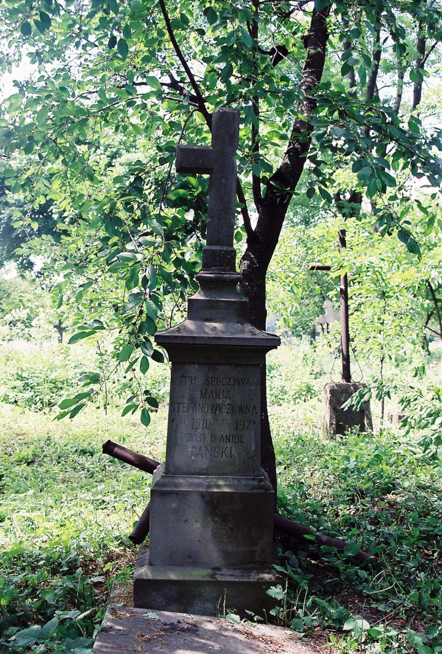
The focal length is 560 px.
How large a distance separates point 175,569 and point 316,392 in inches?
385

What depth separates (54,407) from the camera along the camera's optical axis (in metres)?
11.4

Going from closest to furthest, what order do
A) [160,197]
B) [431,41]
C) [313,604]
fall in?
1. [313,604]
2. [160,197]
3. [431,41]

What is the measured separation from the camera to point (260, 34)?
24.7 ft

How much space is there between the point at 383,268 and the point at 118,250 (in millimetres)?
5580

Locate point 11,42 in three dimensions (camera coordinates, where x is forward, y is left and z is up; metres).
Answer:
(4.96, 1.87, 2.55)

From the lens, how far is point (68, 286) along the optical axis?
17.7 ft

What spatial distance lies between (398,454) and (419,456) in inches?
10.6

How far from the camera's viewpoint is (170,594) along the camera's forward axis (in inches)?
134

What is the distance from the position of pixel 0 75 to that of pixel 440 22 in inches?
152

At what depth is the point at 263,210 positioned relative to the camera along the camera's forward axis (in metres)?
4.87

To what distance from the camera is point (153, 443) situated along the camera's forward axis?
8.70 m

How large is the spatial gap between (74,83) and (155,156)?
991mm

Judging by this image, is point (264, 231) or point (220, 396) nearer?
point (220, 396)

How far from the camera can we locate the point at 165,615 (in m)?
3.06

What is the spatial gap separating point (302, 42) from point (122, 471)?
18.1 feet

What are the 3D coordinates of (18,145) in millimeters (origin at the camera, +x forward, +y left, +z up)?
(3971, 1446, 1297)

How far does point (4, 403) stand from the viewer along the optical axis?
1123cm

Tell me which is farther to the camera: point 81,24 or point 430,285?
point 430,285

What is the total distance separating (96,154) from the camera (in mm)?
19328

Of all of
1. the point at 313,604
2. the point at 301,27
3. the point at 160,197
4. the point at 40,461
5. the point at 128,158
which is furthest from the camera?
the point at 128,158

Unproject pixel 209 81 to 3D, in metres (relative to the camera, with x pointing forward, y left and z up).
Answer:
(4.42, 0.10, 1.96)

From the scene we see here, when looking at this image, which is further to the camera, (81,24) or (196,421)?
(81,24)
